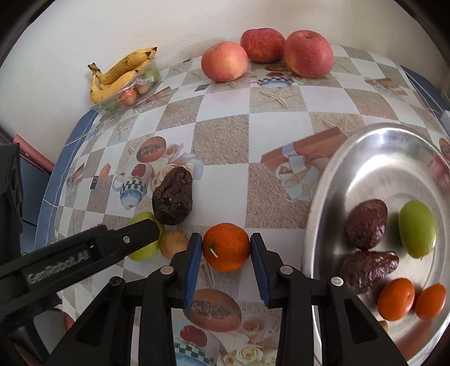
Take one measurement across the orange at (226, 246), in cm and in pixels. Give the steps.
Actual size ≈ 3.6 cm
Opposite edges: (226, 222), (226, 272)
Size in the image = 272 − 222 = 50 px
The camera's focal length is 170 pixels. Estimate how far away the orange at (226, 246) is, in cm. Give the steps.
Distance from the camera = focal length × actual size ÷ size in the image = 170 × 3.6 ÷ 50 = 12.2 cm
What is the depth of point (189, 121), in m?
0.212
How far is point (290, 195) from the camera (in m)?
0.144
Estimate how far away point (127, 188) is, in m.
0.210
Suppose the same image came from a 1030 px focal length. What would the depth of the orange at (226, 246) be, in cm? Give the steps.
Distance from the camera = focal length × actual size ÷ size in the image = 1030 × 3.6 ÷ 50 = 74.2 cm
